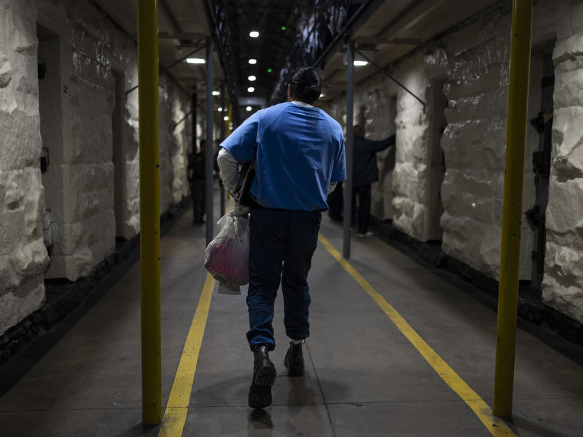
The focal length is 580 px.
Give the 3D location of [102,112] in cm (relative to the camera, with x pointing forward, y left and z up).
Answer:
(666, 216, 122)

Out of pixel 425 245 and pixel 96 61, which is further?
pixel 425 245

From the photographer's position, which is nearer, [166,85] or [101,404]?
[101,404]

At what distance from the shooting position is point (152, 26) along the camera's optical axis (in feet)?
9.25

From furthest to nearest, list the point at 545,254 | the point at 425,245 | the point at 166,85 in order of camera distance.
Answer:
the point at 166,85 → the point at 425,245 → the point at 545,254

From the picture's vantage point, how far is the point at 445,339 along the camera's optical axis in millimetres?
4651

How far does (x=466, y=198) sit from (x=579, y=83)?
8.40 feet

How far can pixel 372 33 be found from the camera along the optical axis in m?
7.88

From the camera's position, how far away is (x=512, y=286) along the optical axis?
3107 millimetres

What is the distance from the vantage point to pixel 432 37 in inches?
308

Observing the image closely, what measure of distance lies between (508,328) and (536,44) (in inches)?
122

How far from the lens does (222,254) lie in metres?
3.58

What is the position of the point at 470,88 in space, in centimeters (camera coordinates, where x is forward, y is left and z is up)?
(668, -206, 149)

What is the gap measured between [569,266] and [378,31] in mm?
4426

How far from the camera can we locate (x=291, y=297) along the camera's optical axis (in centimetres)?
369

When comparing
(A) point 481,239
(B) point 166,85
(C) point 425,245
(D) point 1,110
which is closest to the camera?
(D) point 1,110

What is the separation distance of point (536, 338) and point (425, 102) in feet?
14.6

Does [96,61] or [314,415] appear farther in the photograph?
[96,61]

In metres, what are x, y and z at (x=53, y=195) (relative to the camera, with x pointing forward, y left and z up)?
(5.46, 2.23, 0.22)

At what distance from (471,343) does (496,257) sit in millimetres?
1637

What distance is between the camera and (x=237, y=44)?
2958cm

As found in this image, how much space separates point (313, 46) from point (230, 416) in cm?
993

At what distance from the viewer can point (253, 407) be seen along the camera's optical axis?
3277mm
